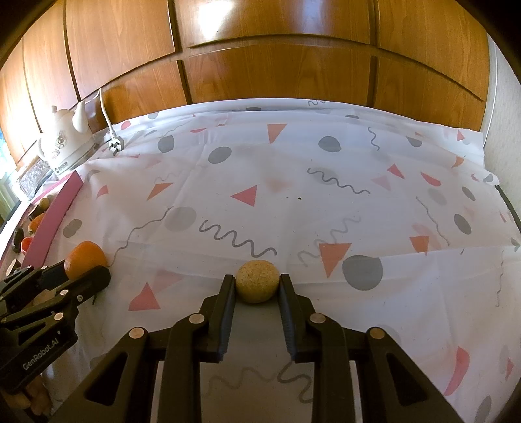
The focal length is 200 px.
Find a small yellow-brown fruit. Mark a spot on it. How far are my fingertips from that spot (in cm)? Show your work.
Where the fingertips would meet: at (257, 281), depth ≈ 12.9 cm
Small yellow-brown fruit: at (257, 276), depth ≈ 10.9 cm
Forward = object depth - fingertip depth = 10.9 - 12.9 = -2.0 cm
Right of the fingertips ≈ 0.0 cm
Down from the fingertips ≈ -0.8 cm
Straight-line distance = sqrt(forward^2 + right^2 + down^2) = sqrt((-2.0)^2 + 0.0^2 + (-0.8)^2) = 2.2 cm
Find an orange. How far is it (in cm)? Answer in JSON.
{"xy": [87, 254], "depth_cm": 11.7}
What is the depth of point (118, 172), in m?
0.238
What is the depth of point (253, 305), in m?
0.114
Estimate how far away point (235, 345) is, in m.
0.097
